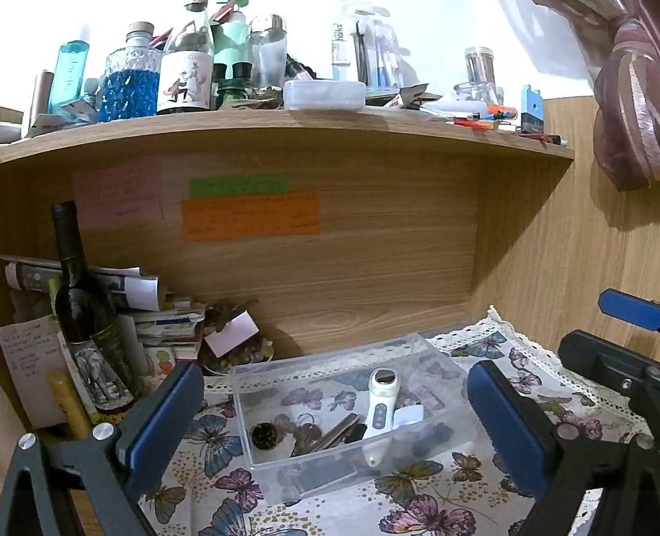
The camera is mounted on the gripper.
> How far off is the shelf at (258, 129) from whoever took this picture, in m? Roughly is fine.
Approximately 0.24 m.
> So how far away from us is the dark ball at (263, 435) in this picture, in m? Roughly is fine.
The dark ball at (263, 435) sits about 0.32 m away.
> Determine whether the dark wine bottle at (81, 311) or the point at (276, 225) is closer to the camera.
It looks like the dark wine bottle at (81, 311) is nearer.
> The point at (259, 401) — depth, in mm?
I'd estimate 397 mm.
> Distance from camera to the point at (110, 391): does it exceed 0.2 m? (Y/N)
Y
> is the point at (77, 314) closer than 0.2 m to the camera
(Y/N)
N
